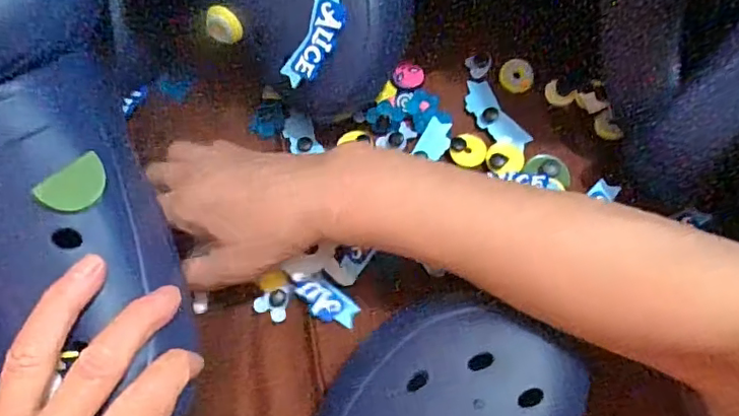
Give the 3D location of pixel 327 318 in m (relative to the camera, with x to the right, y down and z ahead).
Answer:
(-0.026, 0.067, 0.346)

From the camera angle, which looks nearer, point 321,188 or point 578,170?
point 321,188

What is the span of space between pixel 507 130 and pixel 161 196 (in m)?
0.23

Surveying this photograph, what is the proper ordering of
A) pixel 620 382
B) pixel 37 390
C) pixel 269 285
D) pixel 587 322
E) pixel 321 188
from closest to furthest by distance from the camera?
1. pixel 37 390
2. pixel 587 322
3. pixel 321 188
4. pixel 620 382
5. pixel 269 285

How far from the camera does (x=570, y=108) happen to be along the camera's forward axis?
395mm

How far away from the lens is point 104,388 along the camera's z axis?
0.23 m

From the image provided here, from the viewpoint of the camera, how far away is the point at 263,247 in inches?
12.01

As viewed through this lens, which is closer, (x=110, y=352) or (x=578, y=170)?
(x=110, y=352)

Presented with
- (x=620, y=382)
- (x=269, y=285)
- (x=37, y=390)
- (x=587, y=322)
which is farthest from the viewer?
(x=269, y=285)

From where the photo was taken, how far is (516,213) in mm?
260

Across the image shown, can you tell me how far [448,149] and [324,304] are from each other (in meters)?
0.13

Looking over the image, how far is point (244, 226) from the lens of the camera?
0.30 meters

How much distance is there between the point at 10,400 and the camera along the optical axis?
219 millimetres

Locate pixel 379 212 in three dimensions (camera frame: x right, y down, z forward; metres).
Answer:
(0.005, 0.002, 0.282)

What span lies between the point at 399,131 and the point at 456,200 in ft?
0.42

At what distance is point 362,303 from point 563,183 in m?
0.15

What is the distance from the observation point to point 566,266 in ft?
0.82

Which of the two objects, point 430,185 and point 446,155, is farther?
point 446,155

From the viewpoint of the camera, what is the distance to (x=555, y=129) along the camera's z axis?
0.40 metres

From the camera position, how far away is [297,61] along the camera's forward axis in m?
0.34

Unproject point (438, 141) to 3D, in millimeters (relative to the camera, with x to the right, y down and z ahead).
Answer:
(46, -45, 384)

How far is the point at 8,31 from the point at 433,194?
0.20 meters

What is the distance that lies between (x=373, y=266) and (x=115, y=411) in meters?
0.17
